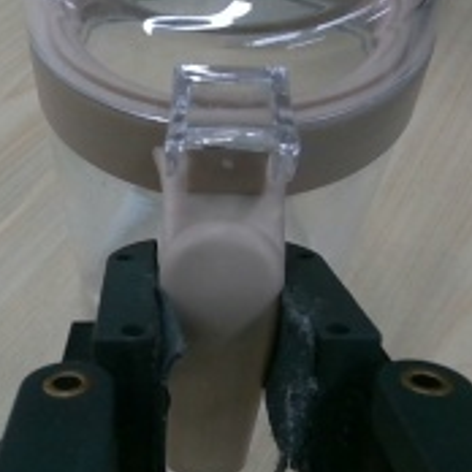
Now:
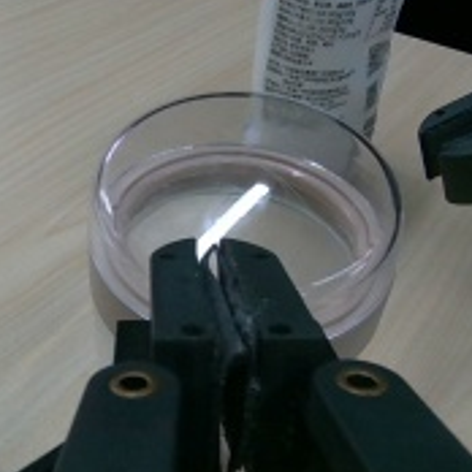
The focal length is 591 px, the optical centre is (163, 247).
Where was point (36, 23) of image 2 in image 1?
out of view
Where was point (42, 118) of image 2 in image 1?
out of view
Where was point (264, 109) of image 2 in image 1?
out of view
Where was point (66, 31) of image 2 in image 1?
out of view
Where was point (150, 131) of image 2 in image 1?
out of view
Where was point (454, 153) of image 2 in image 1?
moved
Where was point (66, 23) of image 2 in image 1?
out of view
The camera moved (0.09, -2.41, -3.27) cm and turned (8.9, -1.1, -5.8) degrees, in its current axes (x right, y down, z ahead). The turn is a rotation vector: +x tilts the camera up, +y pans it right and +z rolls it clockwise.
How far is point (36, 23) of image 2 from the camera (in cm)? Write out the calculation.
Match in image 1: out of view, so can't triangulate
Estimated depth ≈ 47.7 cm
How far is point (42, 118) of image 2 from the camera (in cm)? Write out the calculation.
Match in image 1: out of view, so can't triangulate
Estimated depth ≈ 36.8 cm
